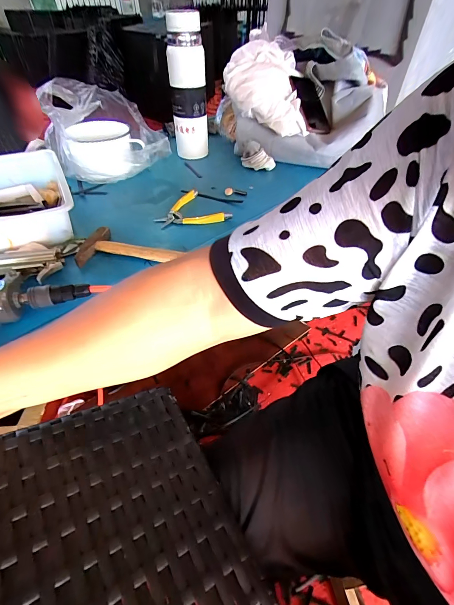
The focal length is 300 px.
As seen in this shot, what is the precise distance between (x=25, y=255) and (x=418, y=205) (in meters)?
0.502

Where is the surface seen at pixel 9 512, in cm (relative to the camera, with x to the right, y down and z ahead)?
(-16.2, 15.6, 21.9)

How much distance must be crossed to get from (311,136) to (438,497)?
2.506 ft

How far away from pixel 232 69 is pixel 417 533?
88.0 cm

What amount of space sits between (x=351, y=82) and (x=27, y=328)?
838 millimetres

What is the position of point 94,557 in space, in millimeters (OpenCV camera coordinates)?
(-97, 187, 217)

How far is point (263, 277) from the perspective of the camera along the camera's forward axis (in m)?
0.194

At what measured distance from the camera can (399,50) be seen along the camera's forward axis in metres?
0.668

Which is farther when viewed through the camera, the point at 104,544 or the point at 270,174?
the point at 270,174

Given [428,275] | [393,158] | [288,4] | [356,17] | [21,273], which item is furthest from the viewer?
[288,4]

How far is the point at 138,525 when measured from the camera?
9.49 inches

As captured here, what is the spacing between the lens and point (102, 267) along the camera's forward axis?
484 mm

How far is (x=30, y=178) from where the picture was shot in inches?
24.99

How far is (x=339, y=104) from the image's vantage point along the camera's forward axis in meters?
0.722

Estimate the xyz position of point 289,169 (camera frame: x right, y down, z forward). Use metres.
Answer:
(0.157, -0.338, 0.747)

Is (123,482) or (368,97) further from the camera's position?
(368,97)

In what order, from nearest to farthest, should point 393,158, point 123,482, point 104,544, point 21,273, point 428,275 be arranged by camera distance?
point 393,158, point 428,275, point 104,544, point 123,482, point 21,273

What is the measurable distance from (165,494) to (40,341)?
17.2 centimetres

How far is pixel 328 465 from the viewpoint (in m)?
0.311

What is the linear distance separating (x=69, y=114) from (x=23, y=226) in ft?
1.131

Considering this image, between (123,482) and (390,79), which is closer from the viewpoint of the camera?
(123,482)

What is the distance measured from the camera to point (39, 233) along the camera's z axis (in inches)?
18.59

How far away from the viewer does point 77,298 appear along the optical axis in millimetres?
398
